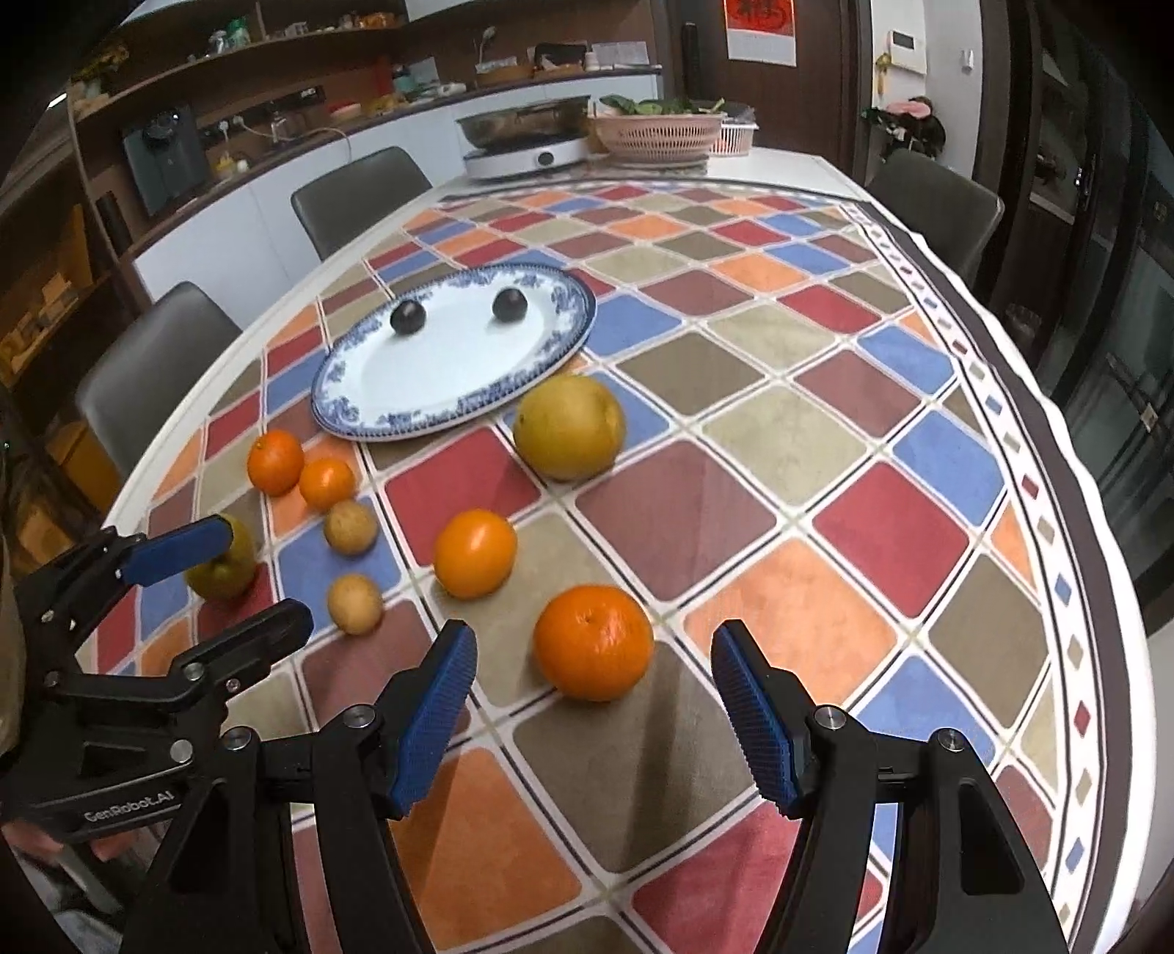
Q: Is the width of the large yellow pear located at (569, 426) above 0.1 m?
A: nope
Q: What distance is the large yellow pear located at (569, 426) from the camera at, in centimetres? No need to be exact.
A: The depth is 18 cm.
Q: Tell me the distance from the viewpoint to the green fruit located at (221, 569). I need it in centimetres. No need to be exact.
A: It's 17 cm away.
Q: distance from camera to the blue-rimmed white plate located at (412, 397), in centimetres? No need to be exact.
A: 27 cm.
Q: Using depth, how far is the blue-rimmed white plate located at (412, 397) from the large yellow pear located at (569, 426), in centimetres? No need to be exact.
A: That's roughly 14 cm.
